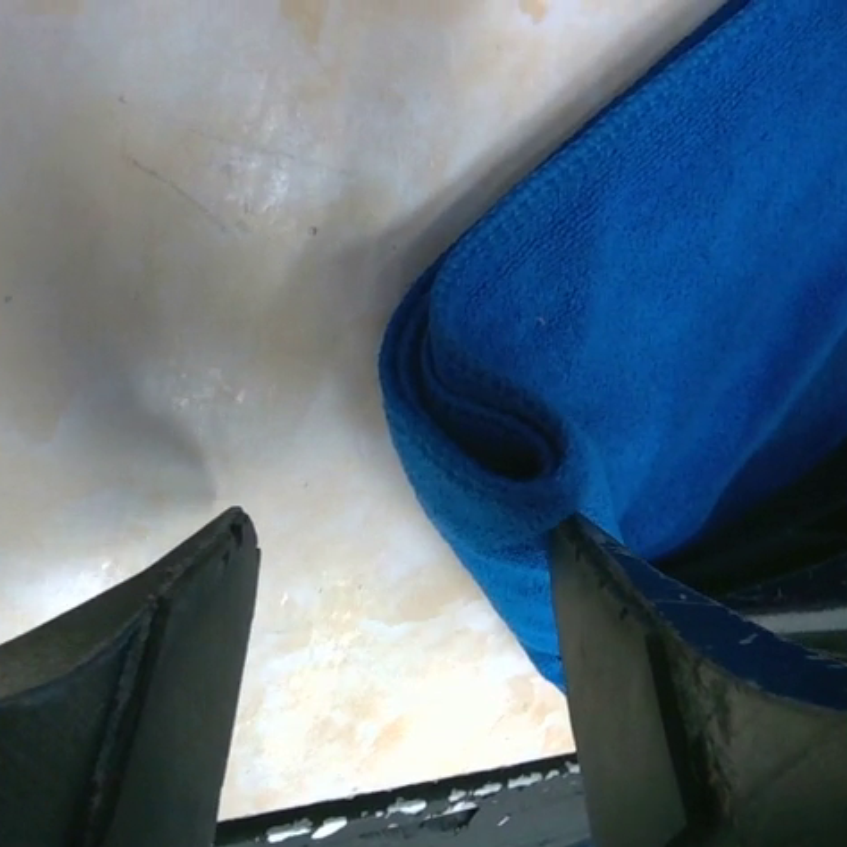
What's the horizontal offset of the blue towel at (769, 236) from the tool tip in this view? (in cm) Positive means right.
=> +8.9
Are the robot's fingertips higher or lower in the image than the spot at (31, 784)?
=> higher
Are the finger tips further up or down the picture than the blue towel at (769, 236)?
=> down
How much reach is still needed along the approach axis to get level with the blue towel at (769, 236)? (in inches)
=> 2.9
